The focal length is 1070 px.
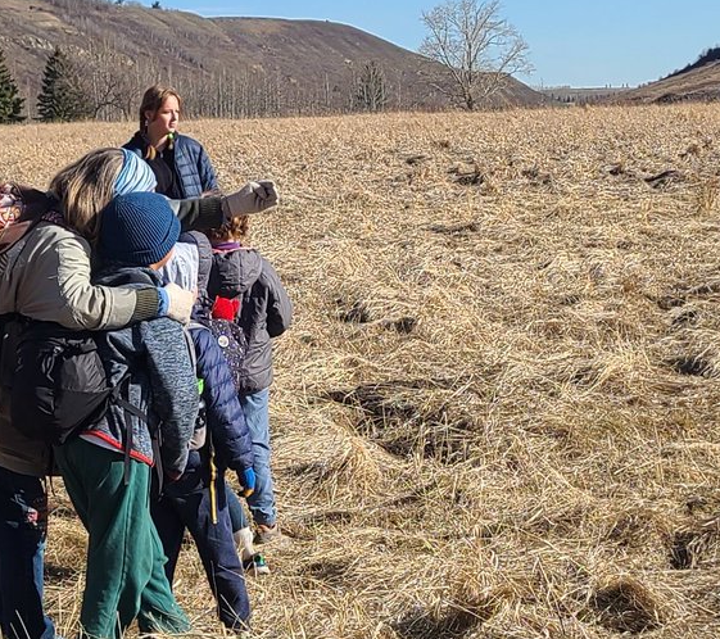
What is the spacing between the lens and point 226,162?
1806cm

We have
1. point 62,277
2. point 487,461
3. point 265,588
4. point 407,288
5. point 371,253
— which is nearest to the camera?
point 62,277

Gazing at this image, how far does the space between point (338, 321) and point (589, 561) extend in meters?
4.47

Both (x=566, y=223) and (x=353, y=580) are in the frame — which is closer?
(x=353, y=580)

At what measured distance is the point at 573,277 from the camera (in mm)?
8746

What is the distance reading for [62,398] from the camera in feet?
10.2

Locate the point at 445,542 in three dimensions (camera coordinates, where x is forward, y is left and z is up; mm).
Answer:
(4493, -367, -942)

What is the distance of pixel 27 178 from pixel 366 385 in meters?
13.1

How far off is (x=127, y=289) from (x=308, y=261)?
24.0 feet

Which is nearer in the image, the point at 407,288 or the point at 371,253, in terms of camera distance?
the point at 407,288

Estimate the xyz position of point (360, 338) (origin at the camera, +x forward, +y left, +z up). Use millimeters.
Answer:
(7757, -12, -135)

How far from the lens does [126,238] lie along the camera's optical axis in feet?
10.4

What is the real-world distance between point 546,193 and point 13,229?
10294 millimetres

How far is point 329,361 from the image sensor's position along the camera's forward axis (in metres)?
7.22

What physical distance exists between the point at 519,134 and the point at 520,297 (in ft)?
35.4

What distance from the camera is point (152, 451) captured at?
3284 mm

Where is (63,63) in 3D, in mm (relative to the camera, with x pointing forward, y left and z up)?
(70756, 18529, 16212)

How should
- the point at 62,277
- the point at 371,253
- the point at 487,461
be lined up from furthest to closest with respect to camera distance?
the point at 371,253
the point at 487,461
the point at 62,277

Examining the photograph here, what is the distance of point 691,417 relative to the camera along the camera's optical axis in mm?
5578

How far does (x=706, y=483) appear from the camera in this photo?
15.7 ft

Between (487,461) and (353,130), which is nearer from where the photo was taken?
(487,461)

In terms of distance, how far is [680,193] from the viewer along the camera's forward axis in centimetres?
1216

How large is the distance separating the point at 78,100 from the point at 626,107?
5223 centimetres
